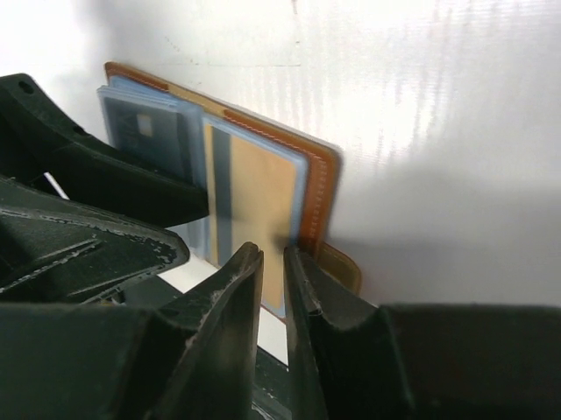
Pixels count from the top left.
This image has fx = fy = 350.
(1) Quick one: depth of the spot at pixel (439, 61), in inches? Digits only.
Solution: 3.8
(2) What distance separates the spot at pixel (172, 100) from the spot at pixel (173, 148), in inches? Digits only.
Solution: 1.0
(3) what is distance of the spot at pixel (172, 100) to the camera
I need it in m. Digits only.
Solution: 0.167
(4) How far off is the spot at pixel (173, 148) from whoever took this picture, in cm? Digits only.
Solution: 18.0
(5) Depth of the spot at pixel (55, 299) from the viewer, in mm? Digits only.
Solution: 152
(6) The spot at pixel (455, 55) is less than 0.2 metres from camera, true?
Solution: yep
